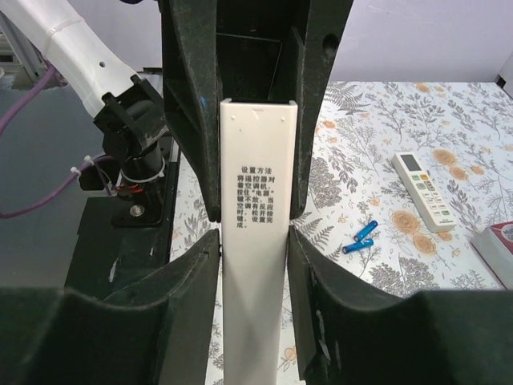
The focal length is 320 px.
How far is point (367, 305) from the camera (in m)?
0.062
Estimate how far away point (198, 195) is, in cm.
47.2
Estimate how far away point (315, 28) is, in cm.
13.6
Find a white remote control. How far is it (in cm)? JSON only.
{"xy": [437, 216], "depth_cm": 44.4}
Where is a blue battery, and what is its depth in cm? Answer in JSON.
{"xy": [373, 224], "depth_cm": 44.3}
